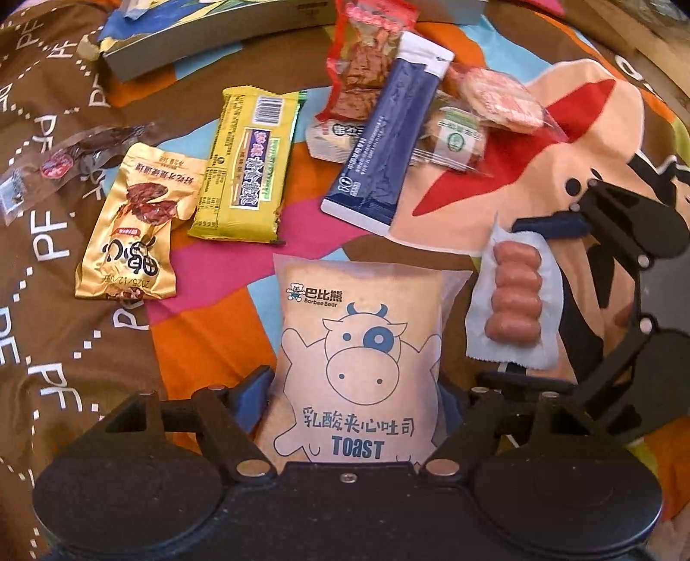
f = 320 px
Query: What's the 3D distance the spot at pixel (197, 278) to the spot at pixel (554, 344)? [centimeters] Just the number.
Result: 21.1
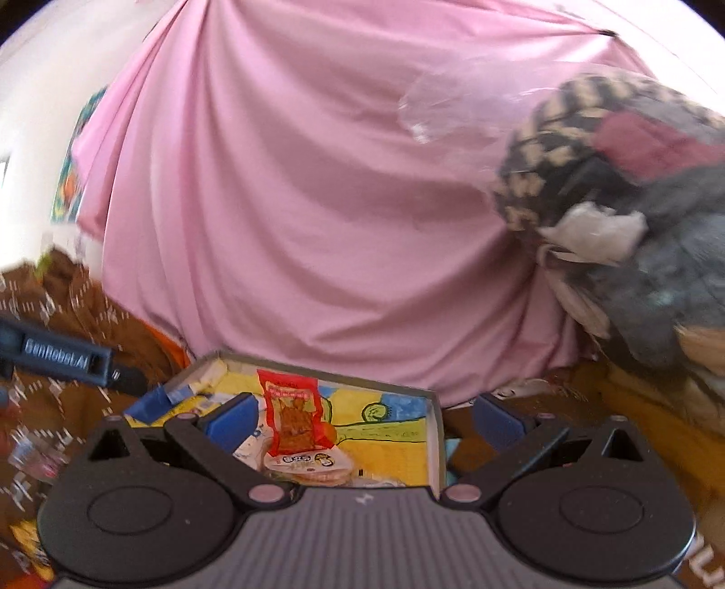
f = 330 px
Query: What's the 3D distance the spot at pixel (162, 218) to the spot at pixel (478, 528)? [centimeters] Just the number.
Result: 58.1
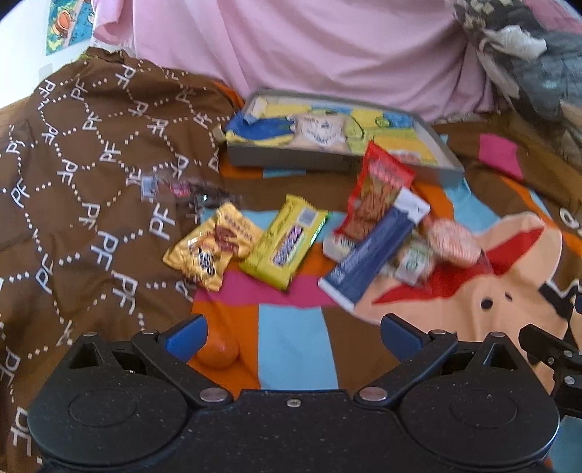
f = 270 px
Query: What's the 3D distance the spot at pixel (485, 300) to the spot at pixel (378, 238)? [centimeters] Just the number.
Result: 14.2
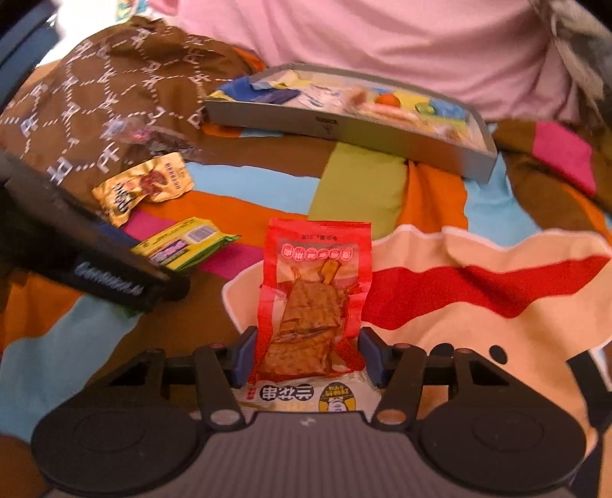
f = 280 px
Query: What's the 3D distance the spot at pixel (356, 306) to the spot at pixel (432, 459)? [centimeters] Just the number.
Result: 11.1
